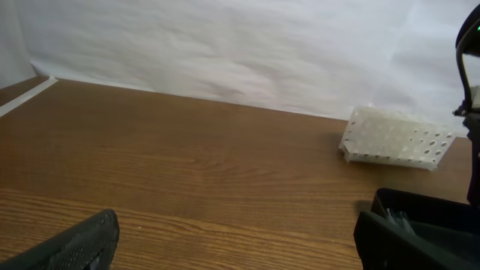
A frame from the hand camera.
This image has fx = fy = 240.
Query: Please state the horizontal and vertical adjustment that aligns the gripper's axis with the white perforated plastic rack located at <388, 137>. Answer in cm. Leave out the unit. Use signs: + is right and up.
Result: [+27.0, -12.3]
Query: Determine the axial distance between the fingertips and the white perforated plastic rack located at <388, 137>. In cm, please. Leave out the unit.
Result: 32.8
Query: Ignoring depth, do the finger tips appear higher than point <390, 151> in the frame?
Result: no
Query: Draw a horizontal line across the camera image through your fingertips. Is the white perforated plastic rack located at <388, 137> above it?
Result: yes
